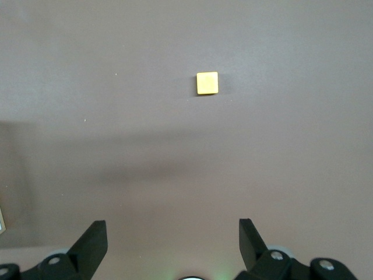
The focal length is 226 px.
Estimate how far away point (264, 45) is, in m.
0.562
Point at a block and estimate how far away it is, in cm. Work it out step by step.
Position in the image: (208, 83)
Endpoints: (206, 71), (207, 94)
Apparent size = √((207 - 206)² + (94 - 71)²) = 23 px
Actual size ≈ 5.6 cm
Distance = focal length × actual size / apparent size = 226 × 5.6 / 23 = 55.0 cm
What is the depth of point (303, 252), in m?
0.665
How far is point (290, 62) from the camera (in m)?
0.567
